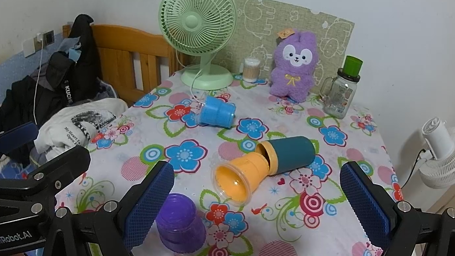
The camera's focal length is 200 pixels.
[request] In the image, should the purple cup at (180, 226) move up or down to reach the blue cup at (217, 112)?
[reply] up
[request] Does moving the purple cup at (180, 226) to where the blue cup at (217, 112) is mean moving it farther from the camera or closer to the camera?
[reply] farther
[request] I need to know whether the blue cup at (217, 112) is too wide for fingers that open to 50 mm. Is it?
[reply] yep
